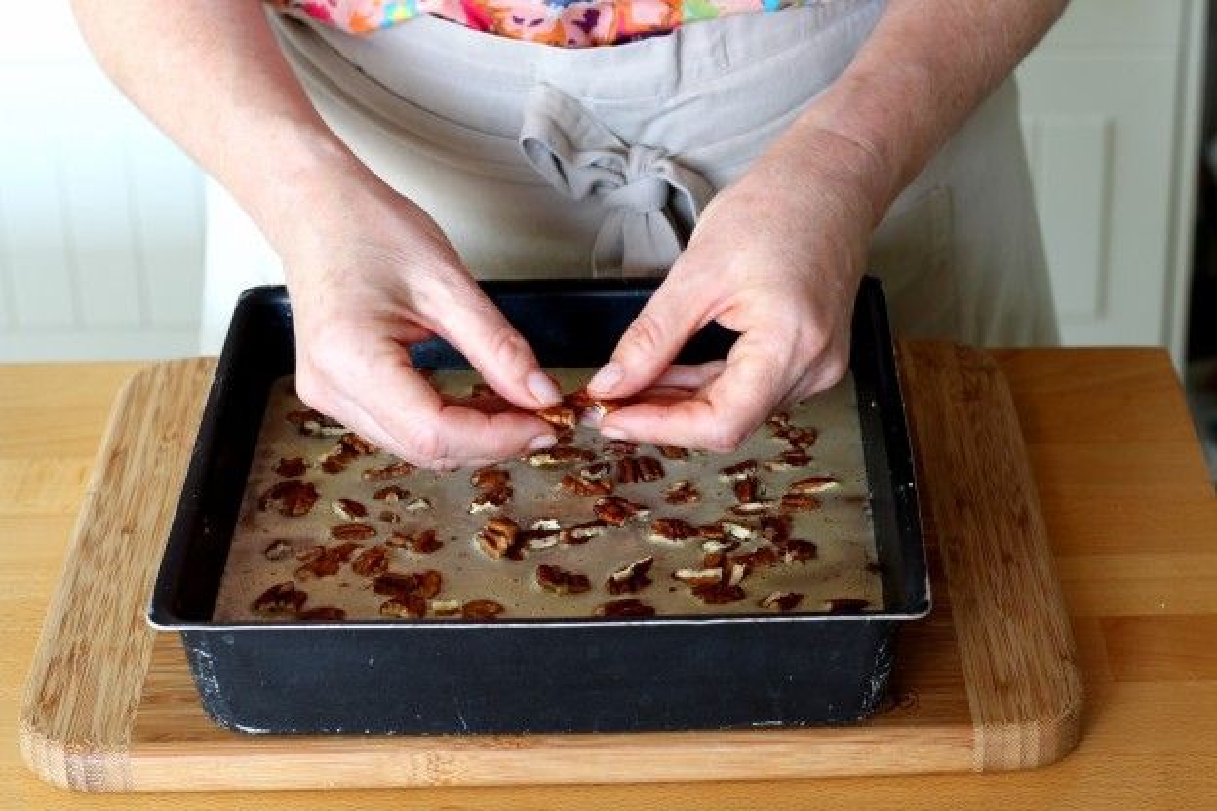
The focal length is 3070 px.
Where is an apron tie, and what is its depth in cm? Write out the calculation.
Position in the image: (615, 182)
Endpoints: (527, 100), (681, 248)
Size in the image = √((681 − 527)² + (248 − 100)²) = 214 px
Actual size ≈ 8.1 cm
Depth = focal length × actual size ÷ size in the image = 3070 × 8.1 ÷ 214 = 116.2 cm
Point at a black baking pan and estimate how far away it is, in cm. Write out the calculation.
Position in the image: (529, 648)
Endpoints: (160, 578), (927, 583)
Size in the image = √((927 − 160)² + (583 − 578)²) = 767 px
Actual size ≈ 23.9 cm
Depth = focal length × actual size ÷ size in the image = 3070 × 23.9 ÷ 767 = 95.7 cm
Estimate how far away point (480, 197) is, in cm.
118.4
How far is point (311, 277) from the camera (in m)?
1.005
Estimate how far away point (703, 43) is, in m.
1.142
